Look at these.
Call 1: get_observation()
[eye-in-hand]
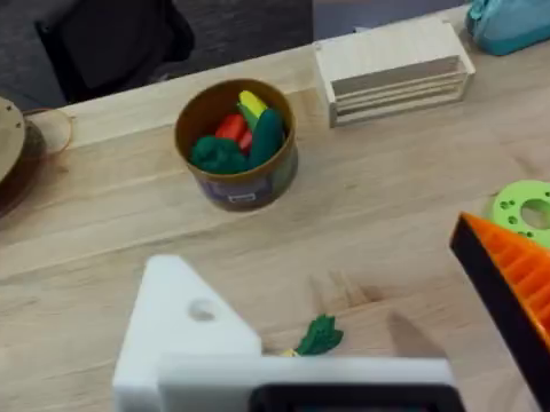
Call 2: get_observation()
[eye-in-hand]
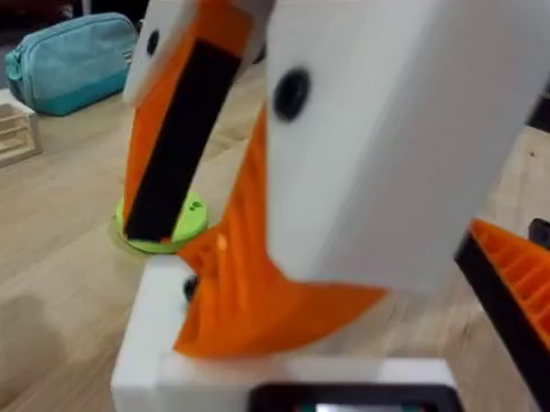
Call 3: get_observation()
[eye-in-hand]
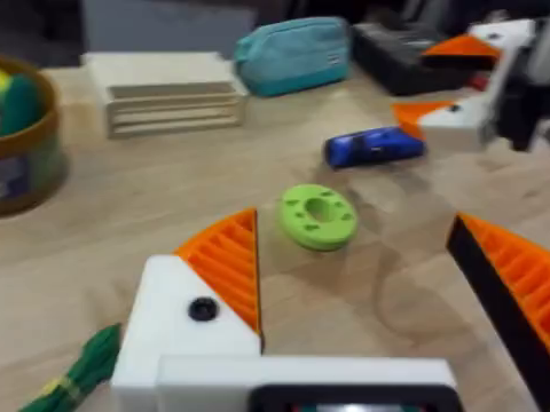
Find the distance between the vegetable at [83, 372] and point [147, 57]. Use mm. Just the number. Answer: 410
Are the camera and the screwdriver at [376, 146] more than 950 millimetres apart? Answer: no
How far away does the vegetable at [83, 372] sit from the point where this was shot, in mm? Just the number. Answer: 290
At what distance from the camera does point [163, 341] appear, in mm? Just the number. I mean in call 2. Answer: 101
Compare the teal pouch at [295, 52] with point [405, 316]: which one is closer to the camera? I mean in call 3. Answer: point [405, 316]
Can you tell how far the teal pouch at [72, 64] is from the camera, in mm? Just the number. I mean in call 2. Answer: 547
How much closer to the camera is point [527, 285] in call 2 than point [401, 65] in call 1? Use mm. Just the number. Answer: 433
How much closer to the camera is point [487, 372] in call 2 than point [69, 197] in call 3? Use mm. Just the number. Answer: 71
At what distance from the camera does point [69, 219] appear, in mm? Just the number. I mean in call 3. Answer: 401
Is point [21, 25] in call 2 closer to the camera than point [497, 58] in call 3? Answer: no
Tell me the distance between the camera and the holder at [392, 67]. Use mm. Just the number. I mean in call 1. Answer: 543
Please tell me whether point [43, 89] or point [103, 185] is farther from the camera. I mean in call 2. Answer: point [43, 89]
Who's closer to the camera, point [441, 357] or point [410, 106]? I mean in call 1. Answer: point [441, 357]
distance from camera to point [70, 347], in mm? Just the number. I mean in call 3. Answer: 322
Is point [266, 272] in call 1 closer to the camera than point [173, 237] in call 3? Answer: no
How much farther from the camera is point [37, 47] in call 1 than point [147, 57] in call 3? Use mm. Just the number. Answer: 1575
